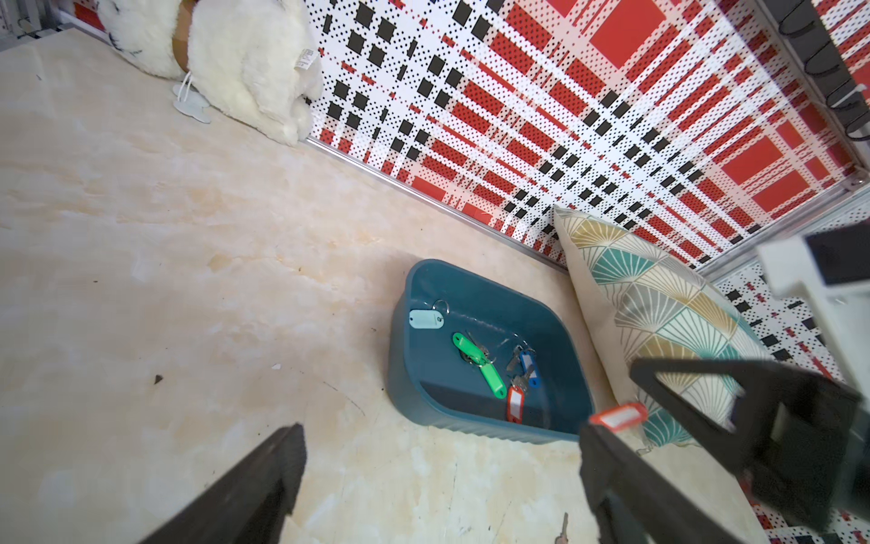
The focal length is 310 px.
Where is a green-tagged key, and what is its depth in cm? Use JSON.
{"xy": [466, 346], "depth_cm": 38.0}
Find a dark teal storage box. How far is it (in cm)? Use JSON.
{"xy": [481, 308], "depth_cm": 41.0}
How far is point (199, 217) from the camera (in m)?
0.302
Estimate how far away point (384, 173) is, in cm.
55.5
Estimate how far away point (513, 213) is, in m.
0.653
